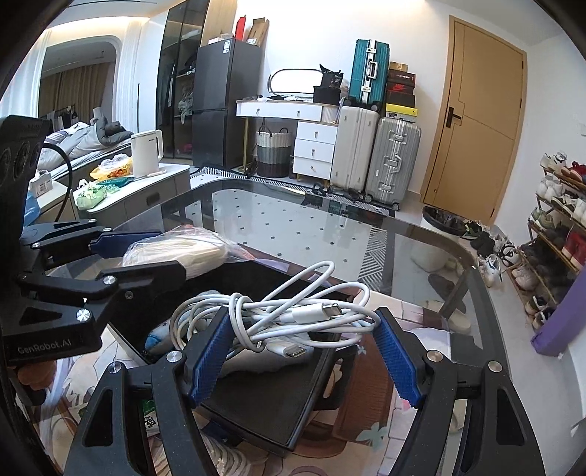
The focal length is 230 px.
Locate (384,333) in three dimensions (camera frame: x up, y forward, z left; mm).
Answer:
(-44, 92, -42)

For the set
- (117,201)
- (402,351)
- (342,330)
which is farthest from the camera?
(117,201)

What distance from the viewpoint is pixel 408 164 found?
181.0 cm

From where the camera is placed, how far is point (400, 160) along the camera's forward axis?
1.778 metres

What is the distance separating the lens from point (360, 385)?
17.3cm

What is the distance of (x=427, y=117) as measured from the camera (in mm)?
1737

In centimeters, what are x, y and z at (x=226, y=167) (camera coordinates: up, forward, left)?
(73.2, 222.4, 69.2)

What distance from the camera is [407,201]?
2142 mm

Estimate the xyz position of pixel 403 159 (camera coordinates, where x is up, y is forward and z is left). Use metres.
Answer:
(0.724, 1.784, -0.981)

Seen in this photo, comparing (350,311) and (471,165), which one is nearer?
(350,311)

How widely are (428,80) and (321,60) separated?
1083 mm

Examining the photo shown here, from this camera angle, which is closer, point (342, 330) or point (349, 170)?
point (342, 330)

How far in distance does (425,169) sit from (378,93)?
91.5 centimetres

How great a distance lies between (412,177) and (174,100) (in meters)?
3.035

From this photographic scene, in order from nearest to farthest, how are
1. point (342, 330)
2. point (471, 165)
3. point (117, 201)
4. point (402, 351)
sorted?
point (402, 351), point (342, 330), point (117, 201), point (471, 165)

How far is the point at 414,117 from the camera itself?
167.2cm

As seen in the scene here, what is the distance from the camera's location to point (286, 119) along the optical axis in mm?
2109

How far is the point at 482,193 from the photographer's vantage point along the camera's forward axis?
1.672m

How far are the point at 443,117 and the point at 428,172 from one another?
0.637 meters

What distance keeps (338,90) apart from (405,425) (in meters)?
2.381

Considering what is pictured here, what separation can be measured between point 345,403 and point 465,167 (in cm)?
244.8

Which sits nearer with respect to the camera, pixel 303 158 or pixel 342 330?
pixel 342 330

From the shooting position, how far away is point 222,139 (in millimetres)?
2072
